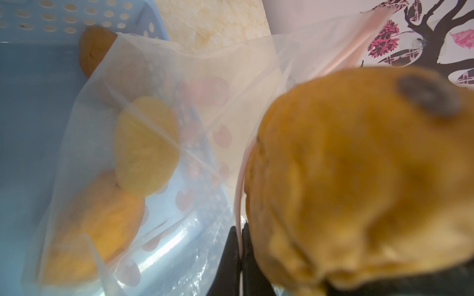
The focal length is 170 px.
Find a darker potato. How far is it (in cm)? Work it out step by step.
Position in the image: (95, 48)
Edges: (80, 65), (104, 27)
Size in the image = √((104 - 80)² + (65 - 27)²) = 45 px
True size ≈ 4.6 cm
Distance from the camera = focal length × true size / size in the image = 170 × 4.6 / 45 = 17.4 cm
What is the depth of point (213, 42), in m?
0.357
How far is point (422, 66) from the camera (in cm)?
42.1
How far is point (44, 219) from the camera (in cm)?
15.0
